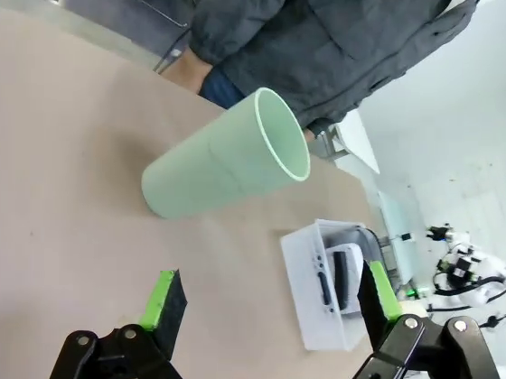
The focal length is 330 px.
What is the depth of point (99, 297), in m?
0.25
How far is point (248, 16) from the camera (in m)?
0.50
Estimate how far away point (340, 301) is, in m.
0.57
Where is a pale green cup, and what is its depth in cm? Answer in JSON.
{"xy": [251, 152], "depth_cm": 25.3}
